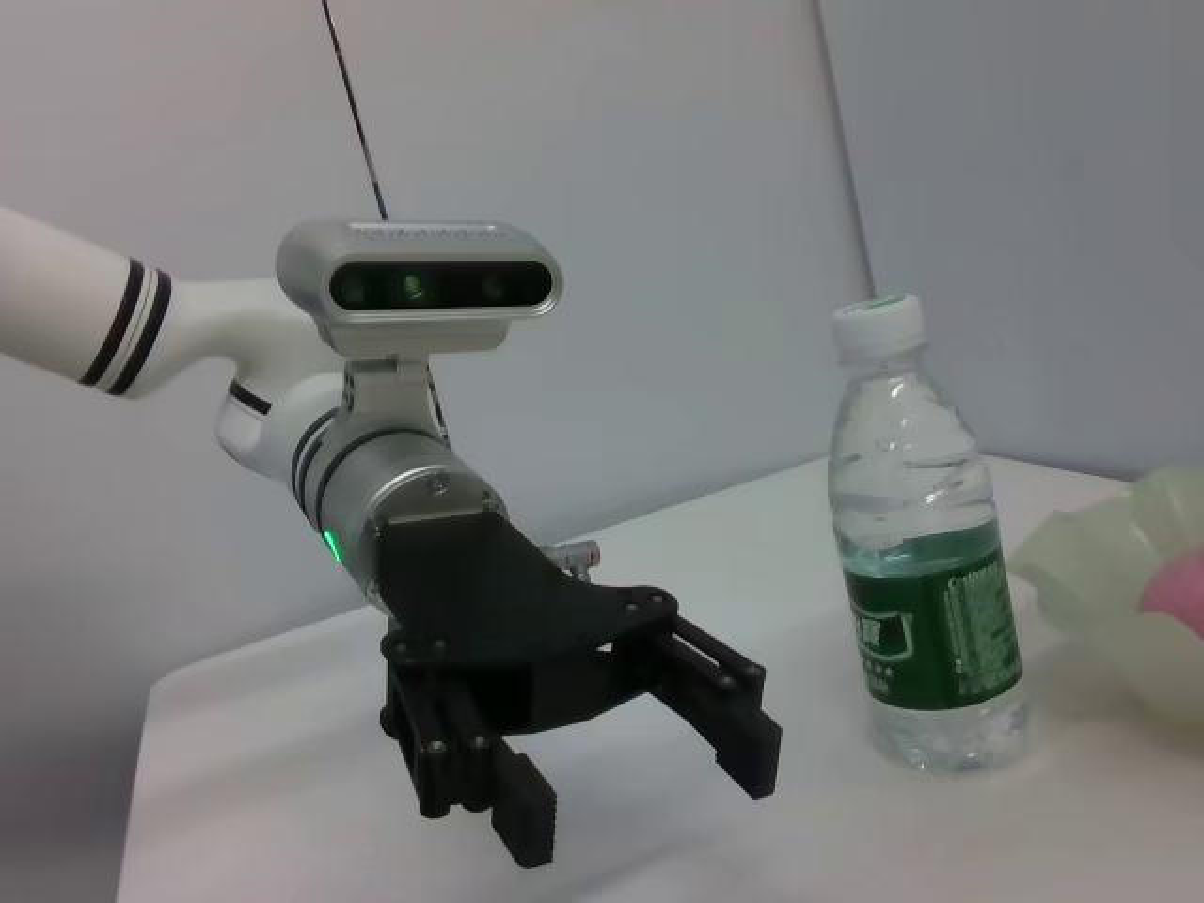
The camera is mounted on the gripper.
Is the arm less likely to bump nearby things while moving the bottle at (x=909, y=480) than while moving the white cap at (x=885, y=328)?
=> No
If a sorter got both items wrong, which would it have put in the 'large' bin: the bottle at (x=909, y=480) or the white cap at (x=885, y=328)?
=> The white cap
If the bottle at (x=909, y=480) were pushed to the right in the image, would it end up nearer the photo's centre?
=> No
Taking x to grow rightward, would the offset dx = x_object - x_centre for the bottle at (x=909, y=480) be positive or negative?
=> Positive
